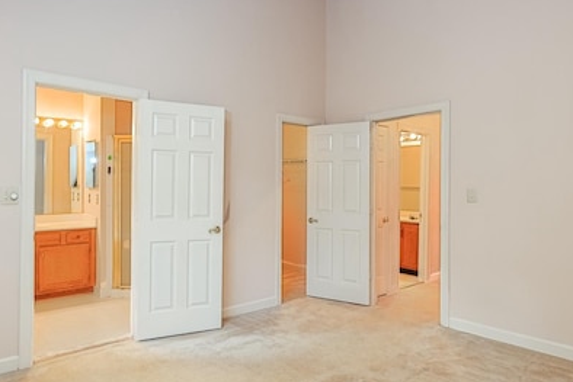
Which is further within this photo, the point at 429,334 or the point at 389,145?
the point at 389,145

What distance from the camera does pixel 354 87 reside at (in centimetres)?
480

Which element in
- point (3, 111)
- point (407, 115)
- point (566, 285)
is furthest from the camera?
point (407, 115)

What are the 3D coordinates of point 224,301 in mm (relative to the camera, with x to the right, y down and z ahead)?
(-586, 1033, 4106)

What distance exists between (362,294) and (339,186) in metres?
1.14

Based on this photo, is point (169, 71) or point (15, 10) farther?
point (169, 71)

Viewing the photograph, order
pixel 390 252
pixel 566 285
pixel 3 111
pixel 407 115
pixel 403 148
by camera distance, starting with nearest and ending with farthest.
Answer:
pixel 3 111
pixel 566 285
pixel 407 115
pixel 390 252
pixel 403 148

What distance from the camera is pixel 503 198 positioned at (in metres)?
3.72

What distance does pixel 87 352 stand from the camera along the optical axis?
3142mm

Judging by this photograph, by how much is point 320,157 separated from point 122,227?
2374mm

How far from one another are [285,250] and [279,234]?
256 cm

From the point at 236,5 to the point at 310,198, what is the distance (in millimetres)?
2162

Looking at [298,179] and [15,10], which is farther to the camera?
[298,179]

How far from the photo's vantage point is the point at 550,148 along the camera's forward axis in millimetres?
3470

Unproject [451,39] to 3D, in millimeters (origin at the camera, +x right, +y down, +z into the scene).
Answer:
(1437, -1331, 4018)

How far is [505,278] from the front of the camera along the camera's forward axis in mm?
3719

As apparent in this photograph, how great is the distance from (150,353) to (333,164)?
2.67 metres

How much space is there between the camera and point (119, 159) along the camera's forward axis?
4.89 meters

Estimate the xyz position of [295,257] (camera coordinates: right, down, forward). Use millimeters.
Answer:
(128, 1035, 6884)

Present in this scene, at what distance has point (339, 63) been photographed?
16.2 feet

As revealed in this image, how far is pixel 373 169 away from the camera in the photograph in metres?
4.61

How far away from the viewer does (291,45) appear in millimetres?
4678

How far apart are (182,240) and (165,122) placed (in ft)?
3.18
